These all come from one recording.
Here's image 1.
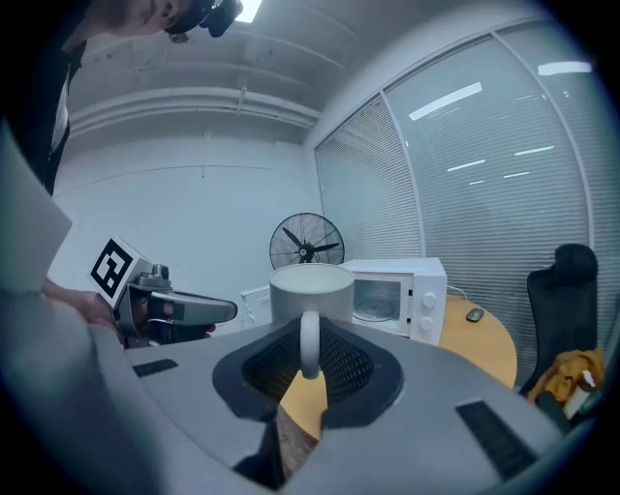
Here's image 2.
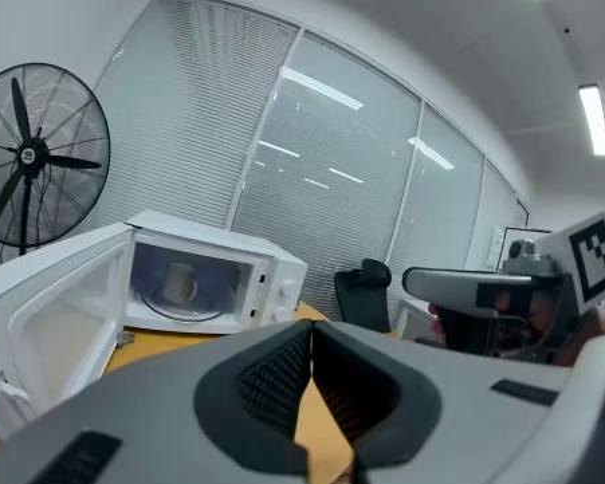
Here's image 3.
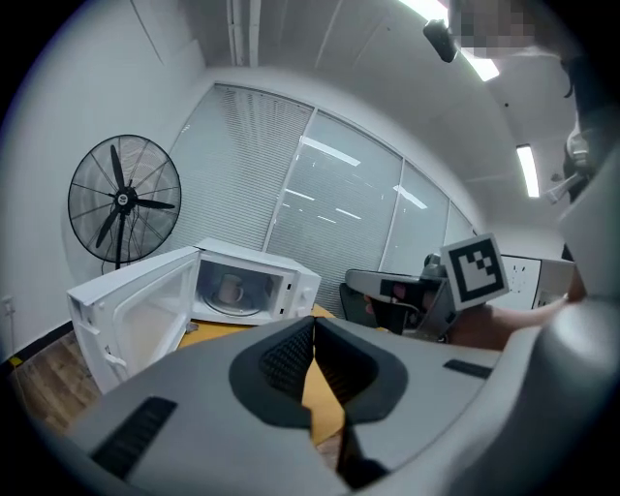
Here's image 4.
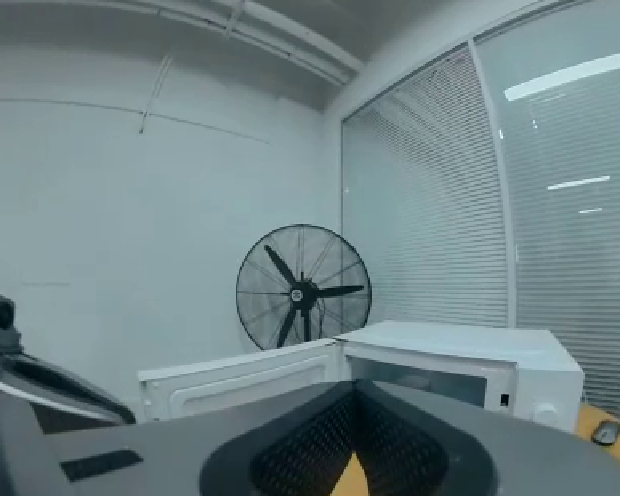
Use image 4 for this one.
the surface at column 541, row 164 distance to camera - 0.64 m
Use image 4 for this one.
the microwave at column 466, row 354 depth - 0.32 m
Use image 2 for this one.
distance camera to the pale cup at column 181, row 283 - 0.49 m
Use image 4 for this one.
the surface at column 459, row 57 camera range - 0.97 m
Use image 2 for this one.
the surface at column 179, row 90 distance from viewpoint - 0.85 m
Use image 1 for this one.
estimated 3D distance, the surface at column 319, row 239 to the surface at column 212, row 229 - 1.11 m
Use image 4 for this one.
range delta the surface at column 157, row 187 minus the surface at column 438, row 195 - 0.30 m
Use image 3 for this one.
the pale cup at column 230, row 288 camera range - 0.49 m
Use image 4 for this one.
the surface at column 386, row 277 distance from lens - 1.28 m
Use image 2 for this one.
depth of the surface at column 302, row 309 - 0.88 m
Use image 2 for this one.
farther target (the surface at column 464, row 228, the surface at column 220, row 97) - The surface at column 464, row 228
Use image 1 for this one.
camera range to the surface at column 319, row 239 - 1.44 m
